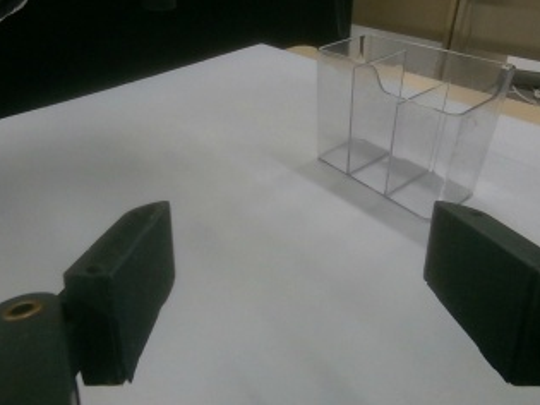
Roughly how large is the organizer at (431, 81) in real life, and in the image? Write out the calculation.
True span ≈ 13.3 cm
Edge pixels: (317, 107), (488, 146)
Span in pixels = sqrt((488 - 317)^2 + (146 - 107)^2) = 175 px
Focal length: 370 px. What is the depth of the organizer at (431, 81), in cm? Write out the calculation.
Distance from the camera = focal length * true span / span in pixels = 370 * 13.3 / 175 = 28.1 cm
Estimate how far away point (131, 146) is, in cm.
40.1
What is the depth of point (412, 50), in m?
0.290
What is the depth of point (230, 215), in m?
0.299
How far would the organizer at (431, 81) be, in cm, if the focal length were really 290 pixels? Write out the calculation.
Distance from the camera = focal length * true span / span in pixels = 290 * 13.3 / 175 = 22.0 cm
